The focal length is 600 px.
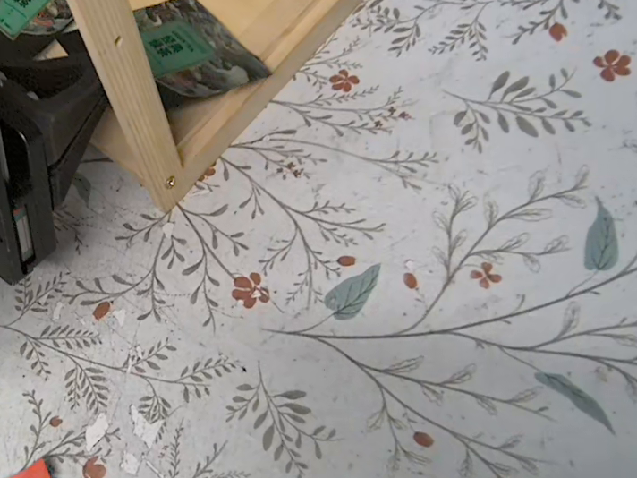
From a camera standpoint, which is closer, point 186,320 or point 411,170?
point 186,320

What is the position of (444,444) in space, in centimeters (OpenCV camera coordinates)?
(5.3, 8.6, 28.1)

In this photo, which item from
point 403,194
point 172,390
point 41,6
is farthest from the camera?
point 41,6

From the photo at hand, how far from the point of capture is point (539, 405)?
0.290 meters

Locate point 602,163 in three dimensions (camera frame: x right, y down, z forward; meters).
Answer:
(0.129, -0.030, 0.342)

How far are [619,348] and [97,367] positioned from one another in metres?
0.240

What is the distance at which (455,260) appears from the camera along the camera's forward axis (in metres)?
0.320

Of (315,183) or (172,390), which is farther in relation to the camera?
(315,183)

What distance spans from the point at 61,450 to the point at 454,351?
196 mm

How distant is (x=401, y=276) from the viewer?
0.317m

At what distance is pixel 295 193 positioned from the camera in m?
0.337

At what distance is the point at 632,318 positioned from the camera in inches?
12.13

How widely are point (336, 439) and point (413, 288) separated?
0.260ft

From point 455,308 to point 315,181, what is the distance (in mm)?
94

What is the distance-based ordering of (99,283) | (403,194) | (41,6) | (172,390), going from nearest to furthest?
(172,390), (99,283), (403,194), (41,6)

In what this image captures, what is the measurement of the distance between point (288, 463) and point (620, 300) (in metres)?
0.162

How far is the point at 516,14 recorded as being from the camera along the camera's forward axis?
0.383 metres

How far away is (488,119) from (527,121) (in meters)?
0.018

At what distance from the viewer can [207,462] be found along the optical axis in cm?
27.4

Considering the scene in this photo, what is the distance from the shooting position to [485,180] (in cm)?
33.9

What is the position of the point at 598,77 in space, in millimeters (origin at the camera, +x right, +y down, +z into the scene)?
(132, -72, 364)

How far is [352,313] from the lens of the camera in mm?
308

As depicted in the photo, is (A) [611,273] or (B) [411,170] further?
(B) [411,170]
